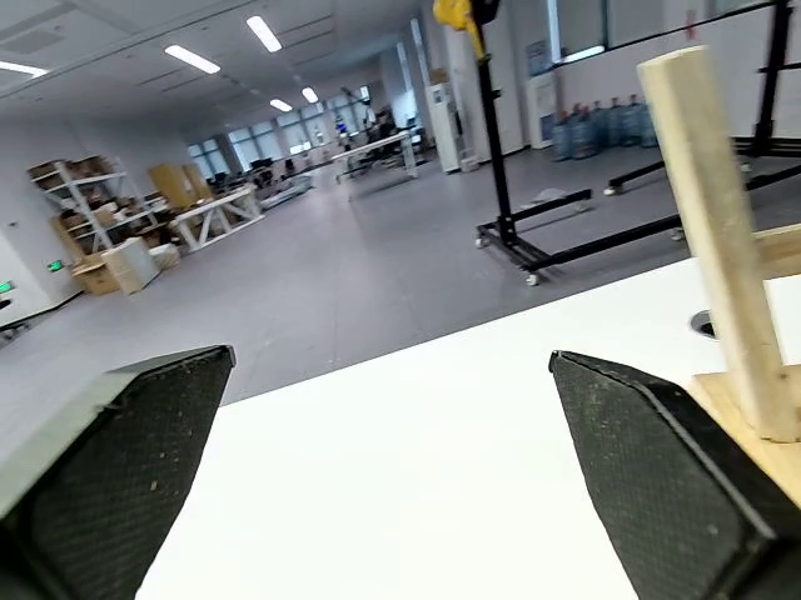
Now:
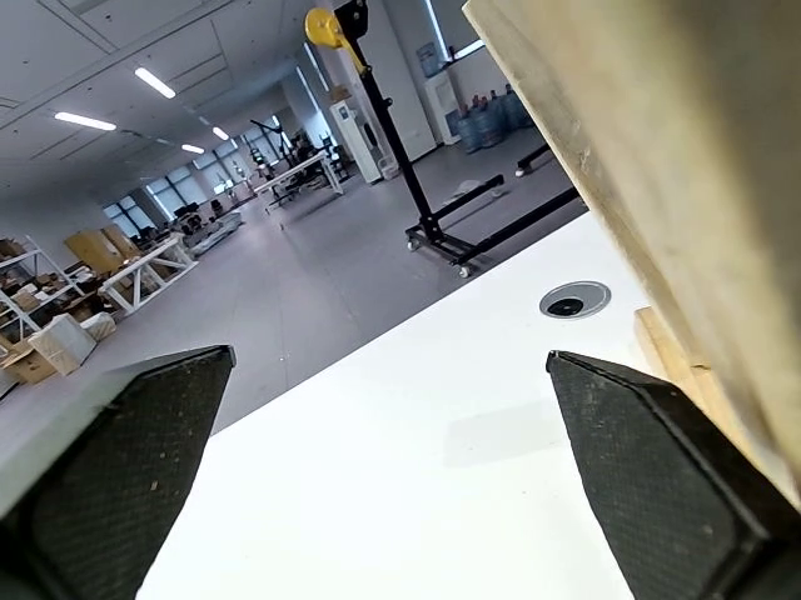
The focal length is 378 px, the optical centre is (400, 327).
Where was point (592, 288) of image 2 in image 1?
hidden
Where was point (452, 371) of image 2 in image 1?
hidden
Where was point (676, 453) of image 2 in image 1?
on the gripper
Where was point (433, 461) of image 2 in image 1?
hidden
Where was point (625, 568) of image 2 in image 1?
on the gripper
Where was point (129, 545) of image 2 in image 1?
on the gripper
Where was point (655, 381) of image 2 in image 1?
on the gripper
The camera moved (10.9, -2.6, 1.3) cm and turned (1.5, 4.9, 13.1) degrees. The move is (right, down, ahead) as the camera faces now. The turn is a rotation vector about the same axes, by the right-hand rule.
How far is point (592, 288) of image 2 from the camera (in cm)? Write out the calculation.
Match in image 1: hidden, so can't triangulate
Depth ≈ 33.9 cm
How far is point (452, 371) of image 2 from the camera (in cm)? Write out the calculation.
Match in image 1: hidden, so can't triangulate
Depth ≈ 33.3 cm
